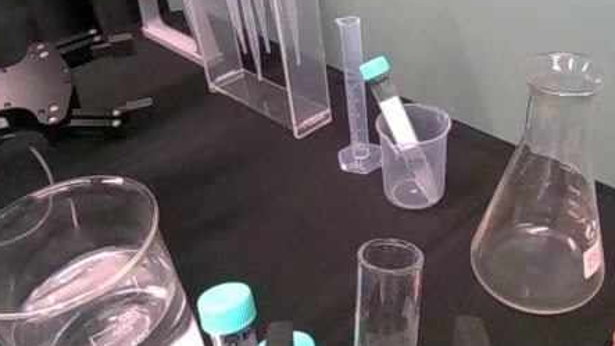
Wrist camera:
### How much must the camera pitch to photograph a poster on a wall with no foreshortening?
Roughly 38 degrees.

